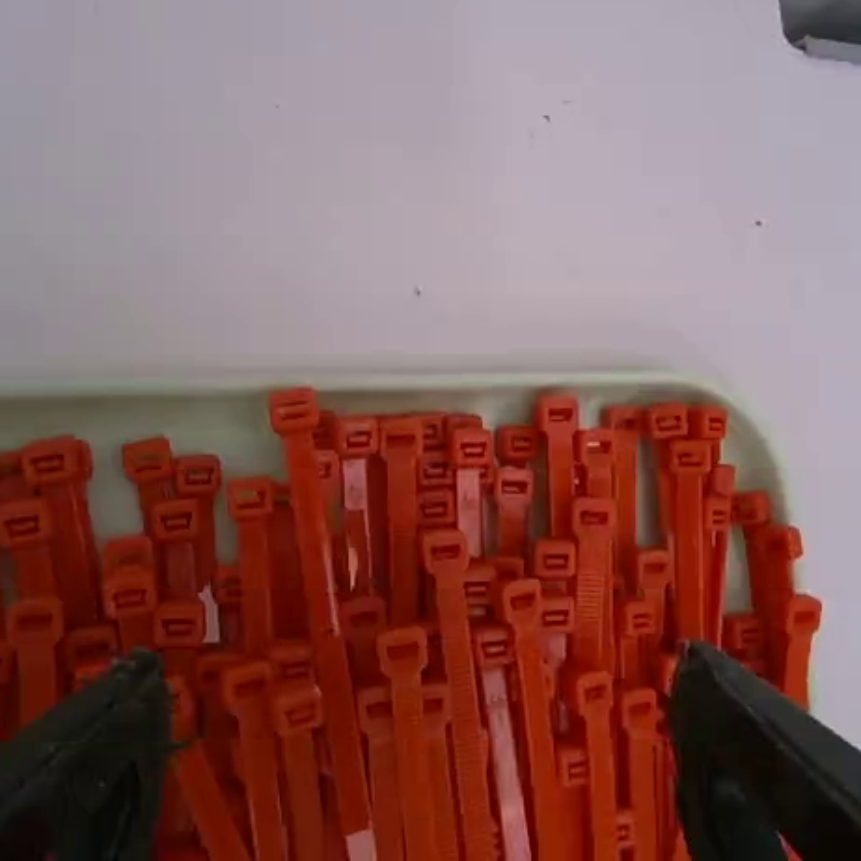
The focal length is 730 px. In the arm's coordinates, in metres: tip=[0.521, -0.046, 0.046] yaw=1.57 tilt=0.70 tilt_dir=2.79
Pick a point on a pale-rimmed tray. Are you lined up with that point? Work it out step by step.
Pale-rimmed tray: at (86, 405)
Spot straight below the gripper: (351, 646)
Error right in the image ≈ -0.053 m
Error up in the image ≈ 0.047 m
Image right, in the arm's axes = (cos(yaw), sin(yaw)) = (cos(1.57), sin(1.57)) = (0.001, 1.000)
Image up, in the arm's axes = (-sin(yaw), cos(yaw)) = (-1.000, 0.001)
Move = error right · image right + error up · image up = -0.053 · (0.001, 1.000) + 0.047 · (-1.000, 0.001) = (-0.047, -0.053) m
Goal = tip + move = (0.521, -0.046) + (-0.047, -0.053) = (0.474, -0.099) m
Distance to move = √((-0.047)² + (-0.053)²) = 0.071 m
Lined up (within 0.02 m)? 0.071 ≥ 0.02, so no
